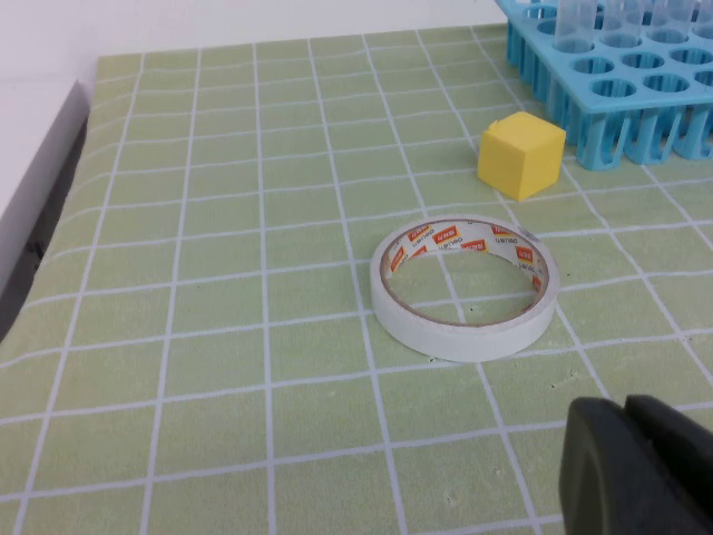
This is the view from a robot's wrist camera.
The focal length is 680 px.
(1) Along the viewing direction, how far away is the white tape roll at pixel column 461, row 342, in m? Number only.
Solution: 0.326
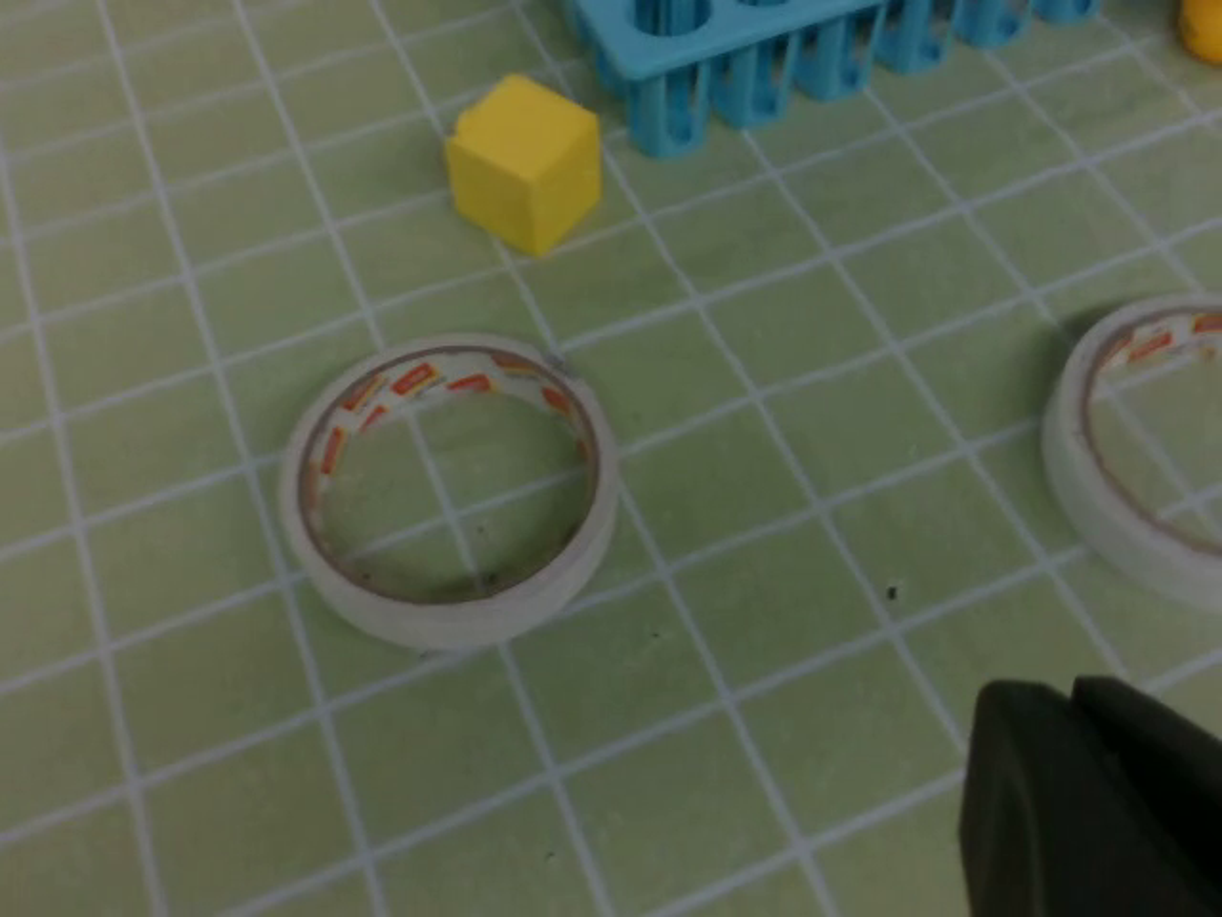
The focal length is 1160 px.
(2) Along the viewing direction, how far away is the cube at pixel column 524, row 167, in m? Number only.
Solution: 0.385
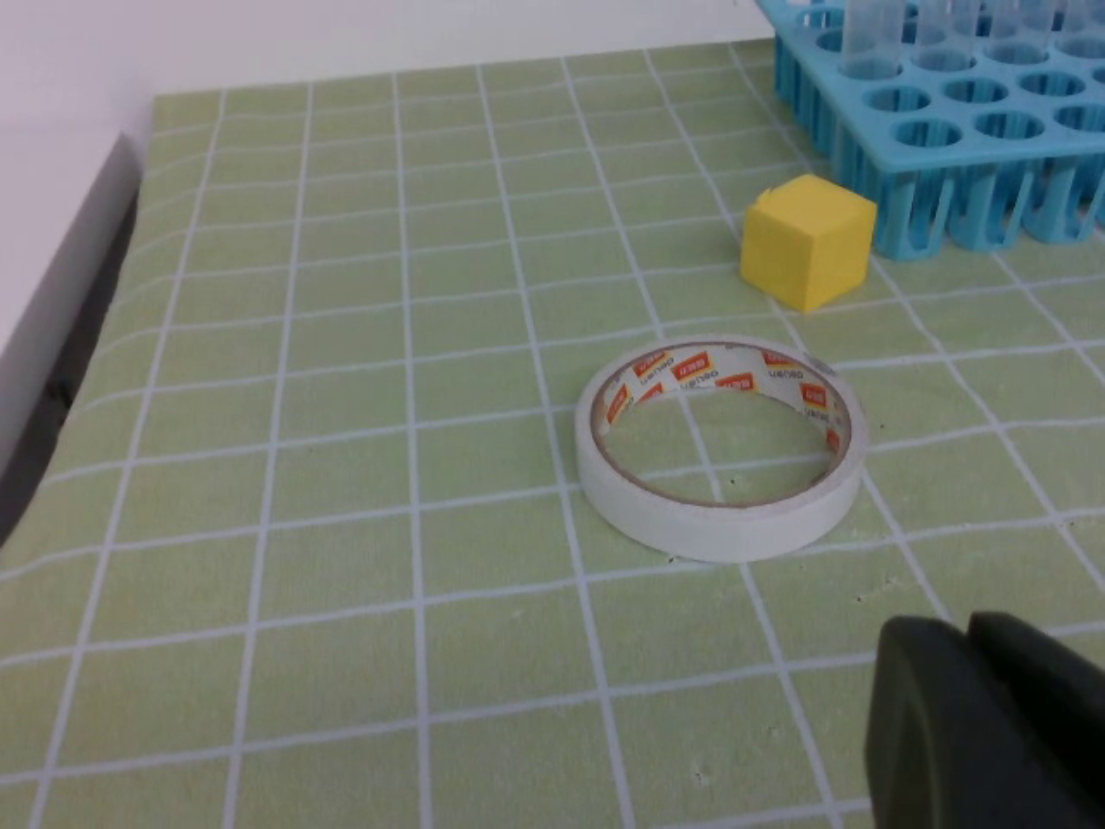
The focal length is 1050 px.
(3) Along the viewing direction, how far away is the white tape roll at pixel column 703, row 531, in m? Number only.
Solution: 0.329
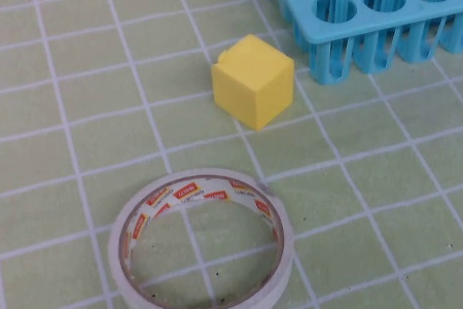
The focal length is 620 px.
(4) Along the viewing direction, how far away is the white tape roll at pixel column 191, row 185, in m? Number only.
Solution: 0.370
